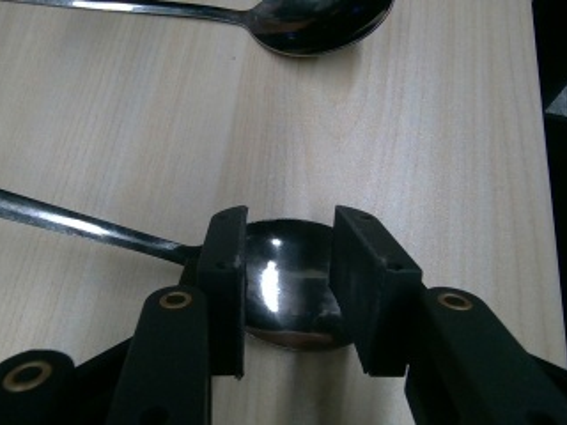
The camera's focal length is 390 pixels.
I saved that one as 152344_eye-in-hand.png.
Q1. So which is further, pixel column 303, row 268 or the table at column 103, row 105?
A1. The table at column 103, row 105.

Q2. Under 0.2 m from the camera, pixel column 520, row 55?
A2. Yep.

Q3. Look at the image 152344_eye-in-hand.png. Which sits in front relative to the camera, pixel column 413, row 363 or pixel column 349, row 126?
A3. Pixel column 413, row 363.

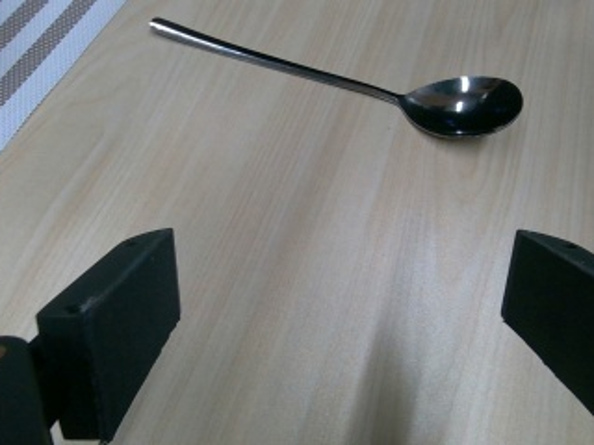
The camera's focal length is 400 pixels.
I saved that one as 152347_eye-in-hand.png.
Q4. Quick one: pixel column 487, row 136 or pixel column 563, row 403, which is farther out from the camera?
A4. Pixel column 487, row 136.

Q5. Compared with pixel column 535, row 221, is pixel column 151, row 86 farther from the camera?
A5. Yep.

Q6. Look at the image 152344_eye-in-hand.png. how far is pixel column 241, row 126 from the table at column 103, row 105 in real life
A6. 0.050 m.

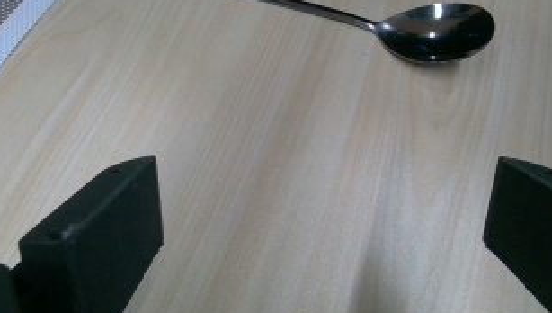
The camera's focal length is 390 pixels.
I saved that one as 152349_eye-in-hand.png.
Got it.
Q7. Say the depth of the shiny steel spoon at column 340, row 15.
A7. 0.195 m.

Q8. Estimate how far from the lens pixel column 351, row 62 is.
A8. 0.186 m.

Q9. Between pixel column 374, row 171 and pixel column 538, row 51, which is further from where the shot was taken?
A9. Pixel column 538, row 51.

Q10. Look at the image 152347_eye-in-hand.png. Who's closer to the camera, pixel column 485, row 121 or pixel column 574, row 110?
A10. Pixel column 485, row 121.

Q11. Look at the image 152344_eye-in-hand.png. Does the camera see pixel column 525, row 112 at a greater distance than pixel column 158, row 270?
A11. Yep.

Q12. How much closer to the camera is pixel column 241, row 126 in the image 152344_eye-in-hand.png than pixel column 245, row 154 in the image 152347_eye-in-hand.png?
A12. 0.049 m.

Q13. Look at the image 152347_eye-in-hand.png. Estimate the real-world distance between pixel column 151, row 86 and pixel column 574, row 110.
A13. 0.211 m.

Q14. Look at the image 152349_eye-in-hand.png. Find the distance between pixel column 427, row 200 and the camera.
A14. 0.157 m.

